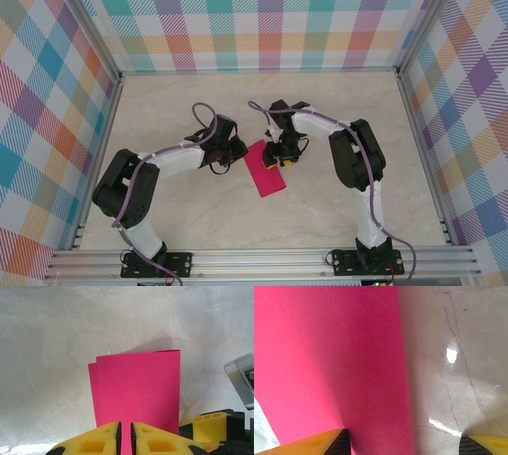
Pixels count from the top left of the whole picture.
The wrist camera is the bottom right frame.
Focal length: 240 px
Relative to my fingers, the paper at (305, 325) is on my left.
